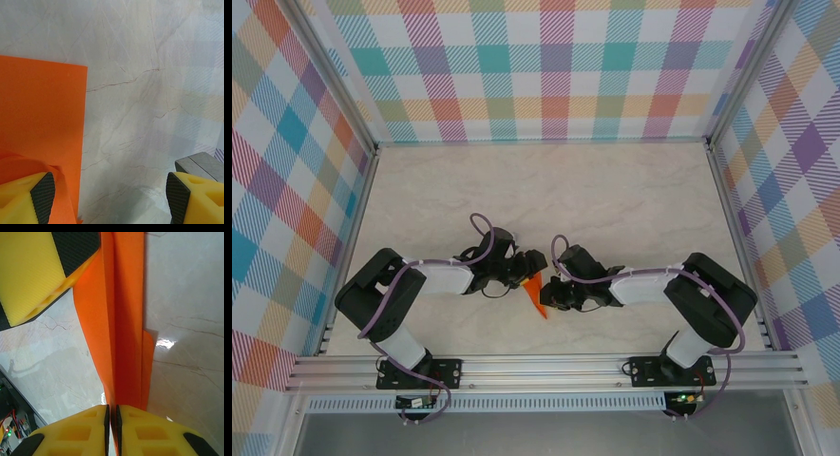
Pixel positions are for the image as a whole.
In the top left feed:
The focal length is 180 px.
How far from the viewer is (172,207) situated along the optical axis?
0.087 meters

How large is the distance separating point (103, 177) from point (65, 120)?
6.3cm

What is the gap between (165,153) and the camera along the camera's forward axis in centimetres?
22.7

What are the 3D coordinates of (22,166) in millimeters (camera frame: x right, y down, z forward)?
(-40, 24, 81)

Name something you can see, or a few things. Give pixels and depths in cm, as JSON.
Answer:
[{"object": "orange paper", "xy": [22, 117], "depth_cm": 7.7}]

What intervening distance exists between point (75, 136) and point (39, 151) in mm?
22

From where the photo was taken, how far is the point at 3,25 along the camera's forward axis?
0.065 m

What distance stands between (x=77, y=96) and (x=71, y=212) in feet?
0.240

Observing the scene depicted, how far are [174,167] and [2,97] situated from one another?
25.8 centimetres

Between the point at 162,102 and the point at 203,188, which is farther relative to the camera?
the point at 162,102

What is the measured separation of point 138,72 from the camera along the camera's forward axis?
14.1 centimetres

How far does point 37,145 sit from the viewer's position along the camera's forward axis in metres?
0.086

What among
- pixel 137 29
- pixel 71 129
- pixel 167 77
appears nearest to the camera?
pixel 71 129

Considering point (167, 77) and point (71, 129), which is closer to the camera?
point (71, 129)

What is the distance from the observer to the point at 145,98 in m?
0.157

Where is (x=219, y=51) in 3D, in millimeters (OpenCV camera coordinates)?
(187, -105, 321)

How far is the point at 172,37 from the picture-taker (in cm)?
17.0

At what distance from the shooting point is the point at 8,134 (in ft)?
0.243
